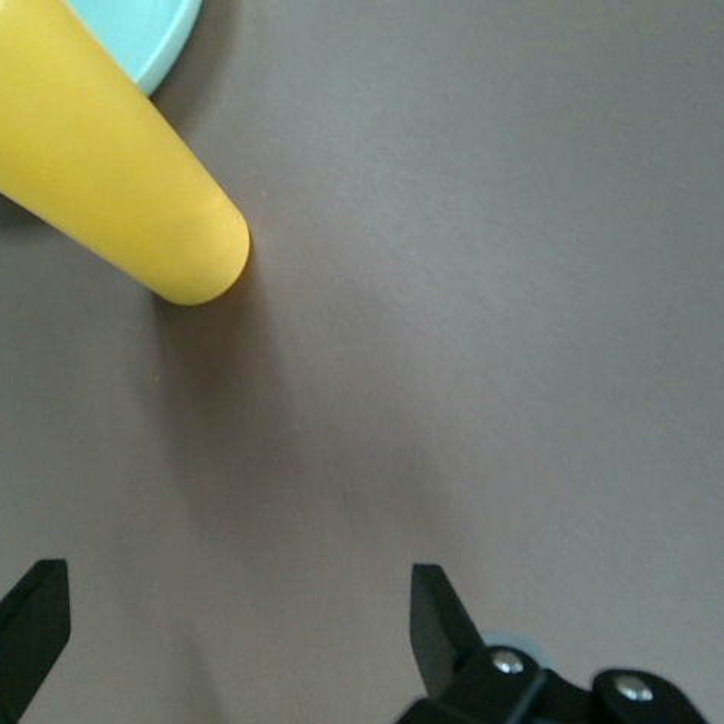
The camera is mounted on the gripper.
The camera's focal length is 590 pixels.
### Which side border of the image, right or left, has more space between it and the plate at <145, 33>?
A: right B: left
A

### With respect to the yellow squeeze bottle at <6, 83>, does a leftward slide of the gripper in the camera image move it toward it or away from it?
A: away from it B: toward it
B

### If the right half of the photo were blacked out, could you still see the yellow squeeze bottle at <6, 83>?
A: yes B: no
A

